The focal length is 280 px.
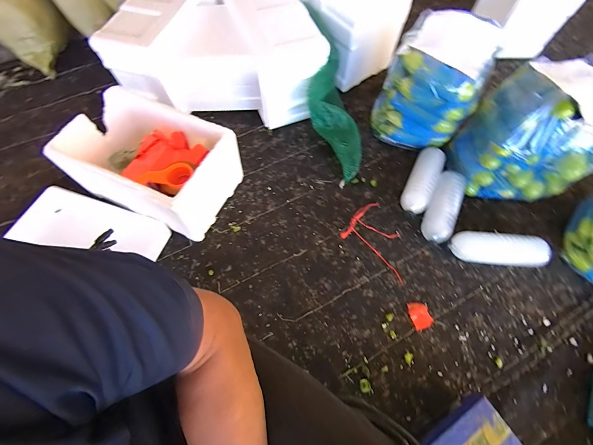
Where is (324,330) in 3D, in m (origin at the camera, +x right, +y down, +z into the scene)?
(0.078, 0.297, 0.781)

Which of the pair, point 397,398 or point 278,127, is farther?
point 278,127

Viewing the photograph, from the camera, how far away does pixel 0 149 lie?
3.558ft

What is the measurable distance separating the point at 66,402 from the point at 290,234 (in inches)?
29.95

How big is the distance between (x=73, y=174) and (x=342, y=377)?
924mm

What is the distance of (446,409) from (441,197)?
1.868 ft

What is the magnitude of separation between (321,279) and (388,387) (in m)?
0.319

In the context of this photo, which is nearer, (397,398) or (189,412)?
(189,412)

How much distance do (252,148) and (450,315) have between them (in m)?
0.844

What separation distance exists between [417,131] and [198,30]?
0.791 metres

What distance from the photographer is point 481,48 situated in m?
0.787

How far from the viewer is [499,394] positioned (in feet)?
2.306

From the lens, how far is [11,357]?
0.451 ft

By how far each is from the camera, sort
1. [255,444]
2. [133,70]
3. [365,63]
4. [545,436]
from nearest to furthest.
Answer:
1. [255,444]
2. [545,436]
3. [133,70]
4. [365,63]

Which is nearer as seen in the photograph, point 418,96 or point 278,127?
point 418,96

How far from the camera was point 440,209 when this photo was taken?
0.858 meters

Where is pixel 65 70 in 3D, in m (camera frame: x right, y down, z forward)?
(-1.020, -0.669, 1.252)

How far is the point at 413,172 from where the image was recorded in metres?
0.944

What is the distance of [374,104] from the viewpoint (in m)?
1.075

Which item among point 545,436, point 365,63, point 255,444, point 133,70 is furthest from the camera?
point 365,63

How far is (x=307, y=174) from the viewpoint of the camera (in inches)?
39.71

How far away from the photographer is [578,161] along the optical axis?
0.737 metres

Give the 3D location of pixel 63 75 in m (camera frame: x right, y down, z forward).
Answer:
(-1.021, -0.644, 1.241)
